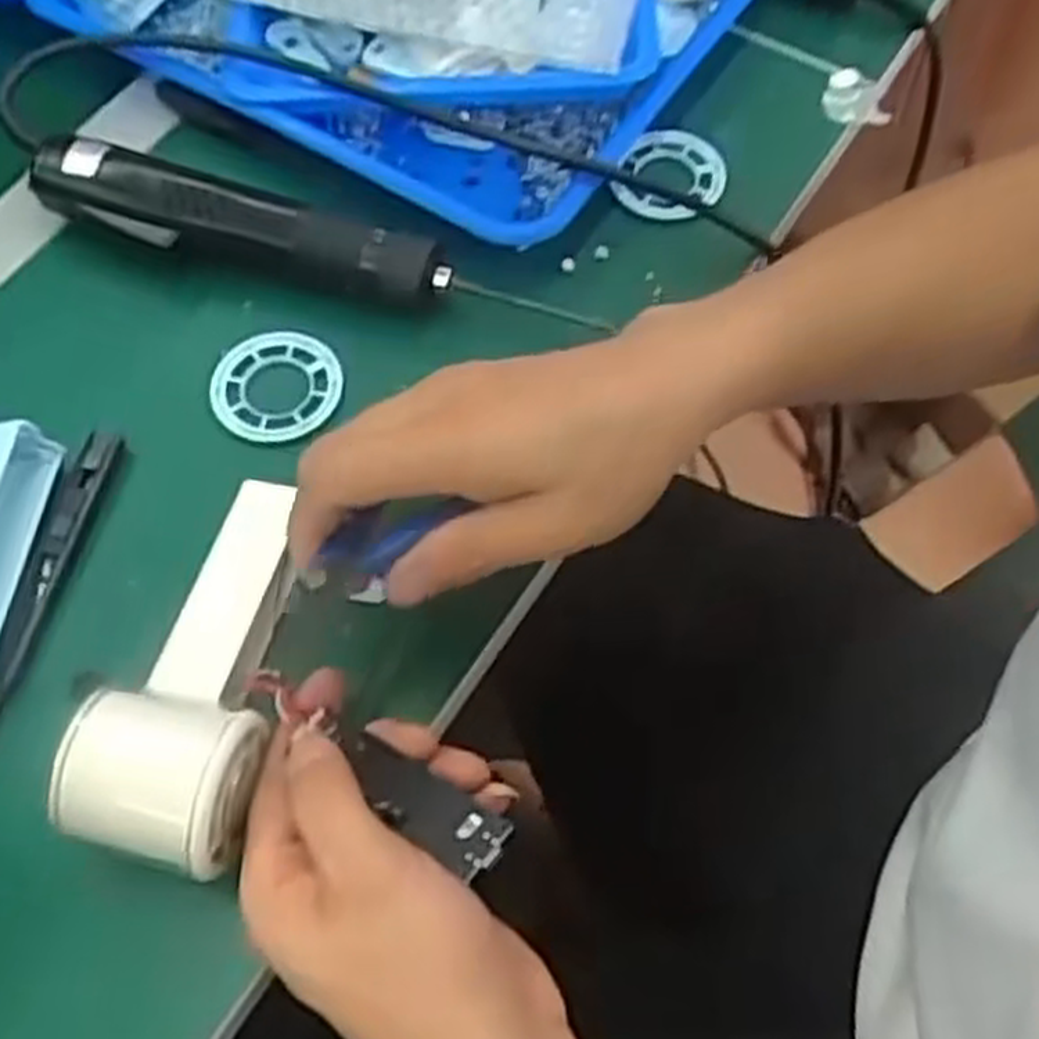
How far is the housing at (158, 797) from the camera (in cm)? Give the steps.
Endpoints: (55, 753), (249, 803)
Physical size: about 7.2 cm
Size in the image = sqrt((249 - 55)^2 + (803 - 753)^2) = 200 px
Focal length: about 1110 px
Depth = focal length * physical size / size in the image = 1110 * 7.2 / 200 = 40.0 cm
